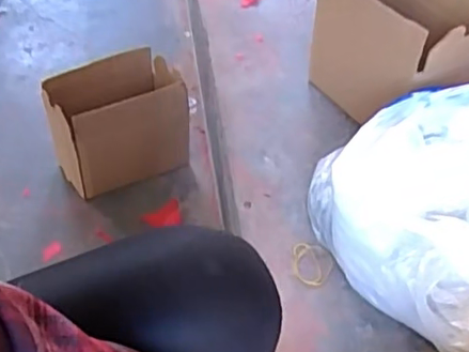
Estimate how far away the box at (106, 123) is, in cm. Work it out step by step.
Edges: (53, 143), (188, 97)
True span: about 23.2 cm
Span in the image = sqrt((188 - 53)^2 + (143 - 97)^2) = 143 px
Focal length: about 620 px
Depth = focal length * true span / span in the image = 620 * 23.2 / 143 = 100.6 cm
